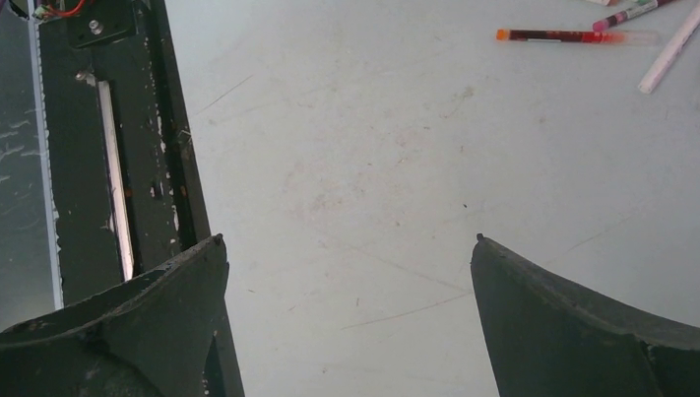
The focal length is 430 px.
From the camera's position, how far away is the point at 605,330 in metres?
0.072

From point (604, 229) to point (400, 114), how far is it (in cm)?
20.3

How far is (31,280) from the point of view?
39.7cm

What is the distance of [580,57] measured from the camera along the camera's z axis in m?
0.390

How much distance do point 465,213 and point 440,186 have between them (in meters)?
0.032

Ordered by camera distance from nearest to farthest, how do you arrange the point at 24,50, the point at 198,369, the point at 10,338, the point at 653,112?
the point at 10,338, the point at 198,369, the point at 653,112, the point at 24,50

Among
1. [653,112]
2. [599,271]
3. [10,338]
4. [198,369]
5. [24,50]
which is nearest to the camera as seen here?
[10,338]

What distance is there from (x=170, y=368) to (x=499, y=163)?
336 mm

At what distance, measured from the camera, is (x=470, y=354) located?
1.135ft

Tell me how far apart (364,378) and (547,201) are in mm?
217

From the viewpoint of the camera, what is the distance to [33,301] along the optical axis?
393 millimetres

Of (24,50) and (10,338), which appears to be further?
(24,50)

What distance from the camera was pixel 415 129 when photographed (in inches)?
15.47

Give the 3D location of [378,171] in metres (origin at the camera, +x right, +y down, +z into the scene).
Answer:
(0.026, -0.024, 0.388)

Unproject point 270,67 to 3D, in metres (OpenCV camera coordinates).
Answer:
(-0.080, -0.131, 0.424)

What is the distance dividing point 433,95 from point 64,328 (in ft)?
1.213

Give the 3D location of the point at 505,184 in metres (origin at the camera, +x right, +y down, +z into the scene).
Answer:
(0.137, -0.012, 0.373)

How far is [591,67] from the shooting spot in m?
0.387

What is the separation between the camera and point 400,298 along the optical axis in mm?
362

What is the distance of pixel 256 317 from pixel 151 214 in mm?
142

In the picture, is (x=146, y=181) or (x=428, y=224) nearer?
(x=428, y=224)

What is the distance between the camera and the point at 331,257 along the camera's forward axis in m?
0.376

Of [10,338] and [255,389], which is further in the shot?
[255,389]
